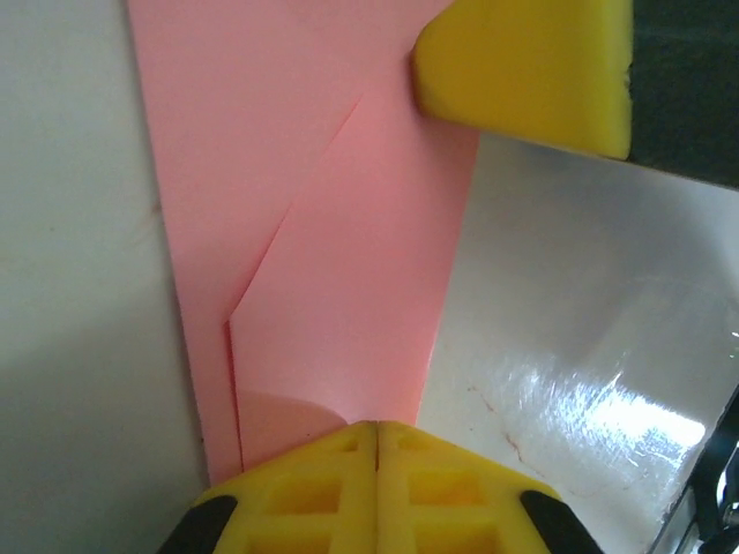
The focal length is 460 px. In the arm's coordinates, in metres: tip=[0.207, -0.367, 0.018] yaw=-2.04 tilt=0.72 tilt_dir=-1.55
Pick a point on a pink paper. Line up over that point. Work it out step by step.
Pink paper: at (335, 322)
Spot straight below the gripper: (369, 440)
Gap right in the image ~ -0.008 m
Gap up in the image ~ 0.027 m
Image right, in the arm's axes = (cos(yaw), sin(yaw)) = (cos(-2.04), sin(-2.04)) = (-0.452, -0.892)
Image up, in the arm's axes = (-sin(yaw), cos(yaw)) = (0.892, -0.452)
Move = gap right * image right + gap up * image up = -0.008 * (-0.452, -0.892) + 0.027 * (0.892, -0.452) = (0.028, -0.005) m
Goal = tip + move = (0.207, -0.367) + (0.028, -0.005) = (0.235, -0.372) m
Length of the move = sqrt(0.028**2 + (-0.005)**2) = 0.028 m
Lined up before the move (within 0.02 m)? 0.028 >= 0.02, so no
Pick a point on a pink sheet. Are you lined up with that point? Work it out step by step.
Pink sheet: at (252, 85)
Spot straight below the gripper: (369, 440)
Gap right in the image ~ -0.023 m
Gap up in the image ~ 0.068 m
Image right, in the arm's axes = (cos(yaw), sin(yaw)) = (cos(-2.04), sin(-2.04)) = (-0.452, -0.892)
Image up, in the arm's axes = (-sin(yaw), cos(yaw)) = (0.892, -0.452)
Move = gap right * image right + gap up * image up = -0.023 * (-0.452, -0.892) + 0.068 * (0.892, -0.452) = (0.071, -0.010) m
Goal = tip + move = (0.207, -0.367) + (0.071, -0.010) = (0.278, -0.377) m
Length of the move = sqrt(0.071**2 + (-0.010)**2) = 0.072 m
Lined up (within 0.02 m)? 0.072 >= 0.02, so no
